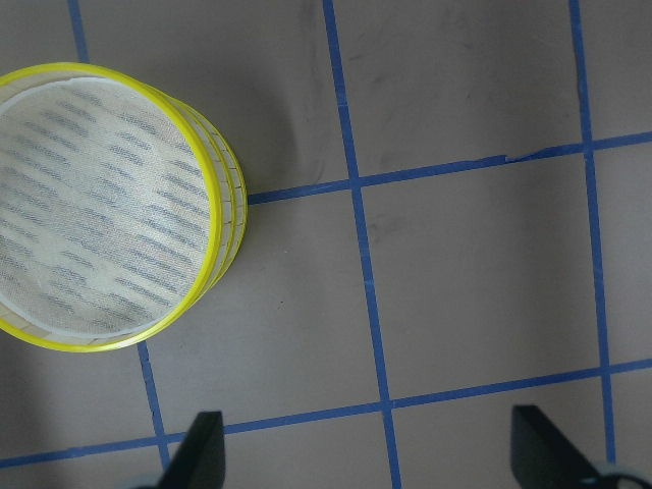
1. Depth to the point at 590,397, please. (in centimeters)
50.5 centimeters.
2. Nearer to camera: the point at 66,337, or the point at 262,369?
The point at 66,337.
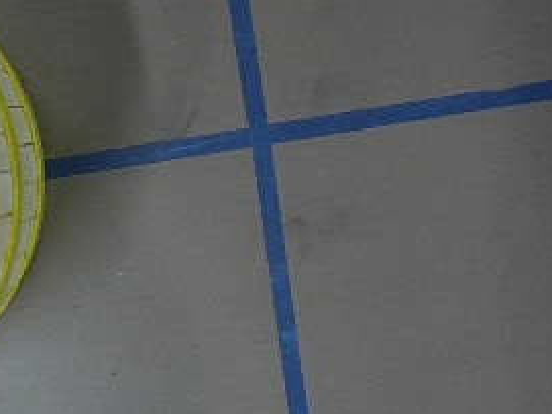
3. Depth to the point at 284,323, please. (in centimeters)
48.4 centimeters.
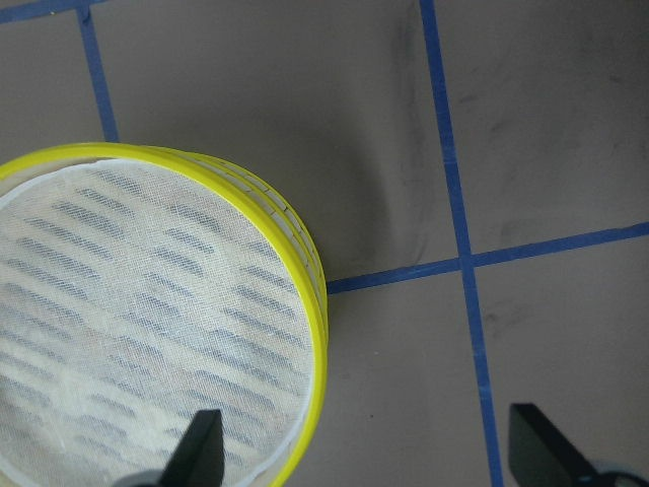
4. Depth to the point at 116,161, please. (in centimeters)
25.7 centimeters.
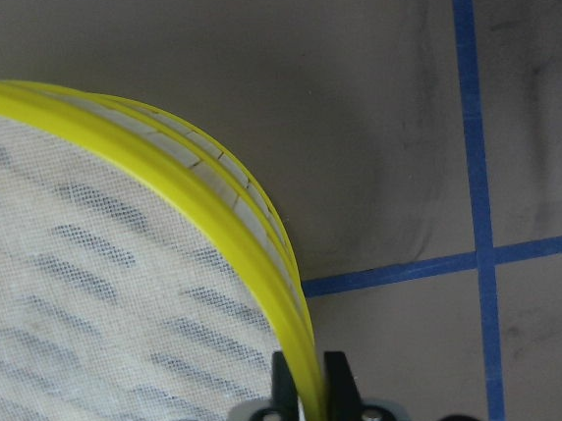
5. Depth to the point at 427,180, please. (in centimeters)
23.9 centimeters.
